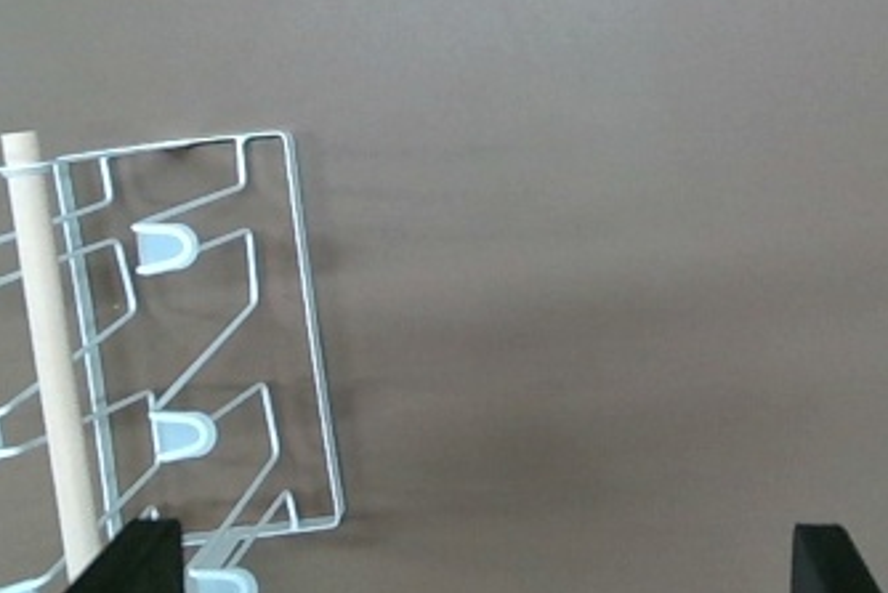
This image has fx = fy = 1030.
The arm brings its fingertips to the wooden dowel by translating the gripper 20 centimeters to the left, 4 centimeters up and 24 centimeters forward.
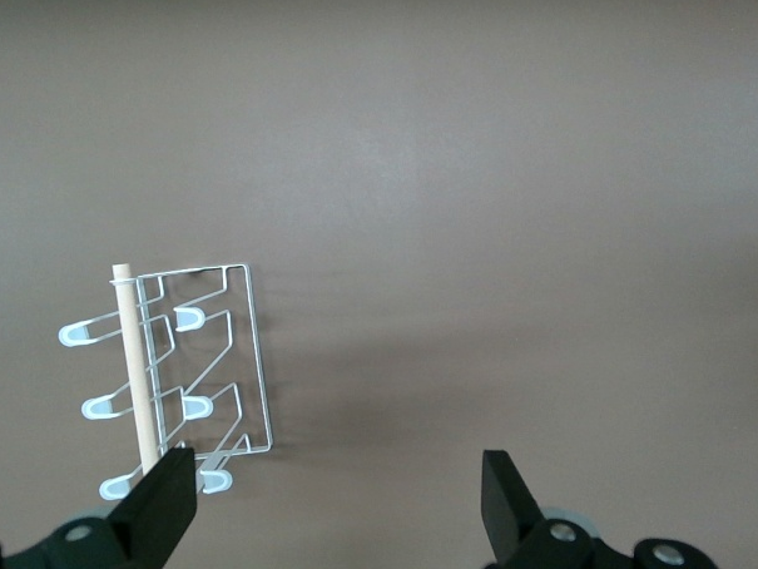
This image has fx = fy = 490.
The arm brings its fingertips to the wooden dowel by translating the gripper 20 centimeters to the left, 3 centimeters up and 24 centimeters forward.
